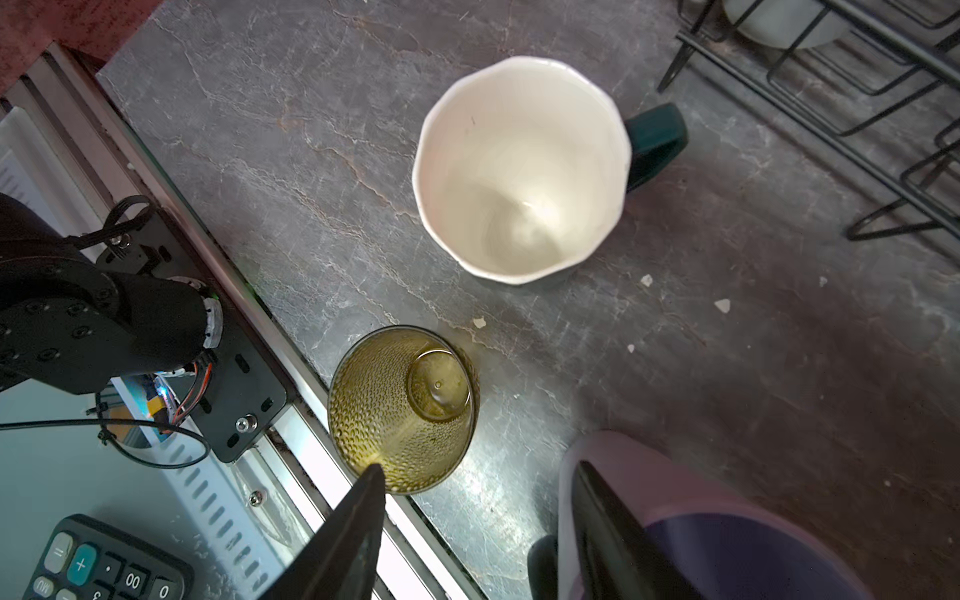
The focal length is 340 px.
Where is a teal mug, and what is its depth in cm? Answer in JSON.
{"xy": [531, 159], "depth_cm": 16.3}
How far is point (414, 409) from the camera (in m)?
0.16
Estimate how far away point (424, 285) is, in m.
0.25
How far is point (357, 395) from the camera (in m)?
0.16
